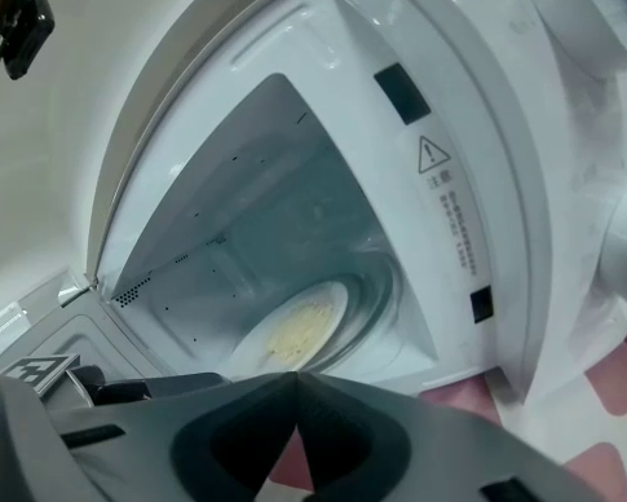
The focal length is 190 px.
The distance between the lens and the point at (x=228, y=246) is 15.3 in.
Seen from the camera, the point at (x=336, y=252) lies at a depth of 13.8 in.
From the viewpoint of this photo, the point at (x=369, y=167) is 2.8 in away.
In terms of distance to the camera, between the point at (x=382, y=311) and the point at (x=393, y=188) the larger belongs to the point at (x=382, y=311).
